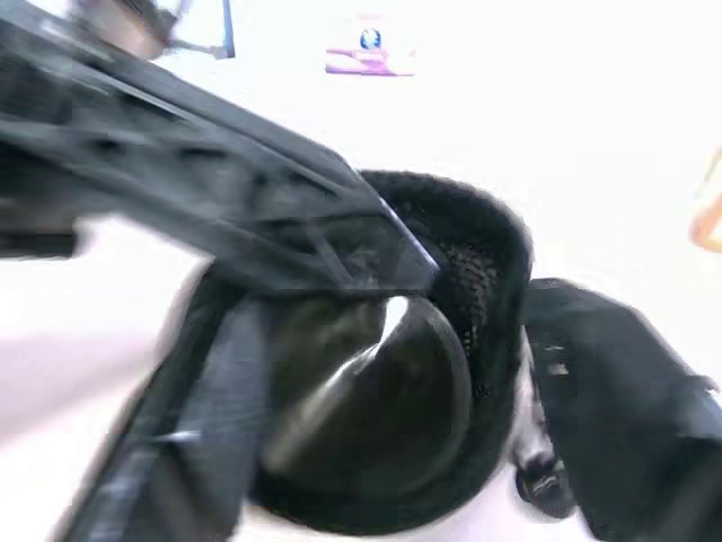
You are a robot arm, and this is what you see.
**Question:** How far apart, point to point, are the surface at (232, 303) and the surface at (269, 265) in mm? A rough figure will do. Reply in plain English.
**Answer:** Around 8 millimeters.

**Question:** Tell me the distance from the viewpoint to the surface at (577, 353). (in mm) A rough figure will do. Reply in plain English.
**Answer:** Its depth is about 66 millimeters.

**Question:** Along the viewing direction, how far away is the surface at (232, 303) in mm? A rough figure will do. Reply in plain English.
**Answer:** 65 millimeters.

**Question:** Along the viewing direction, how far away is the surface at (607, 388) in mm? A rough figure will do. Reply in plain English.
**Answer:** Roughly 61 millimeters from the viewpoint.

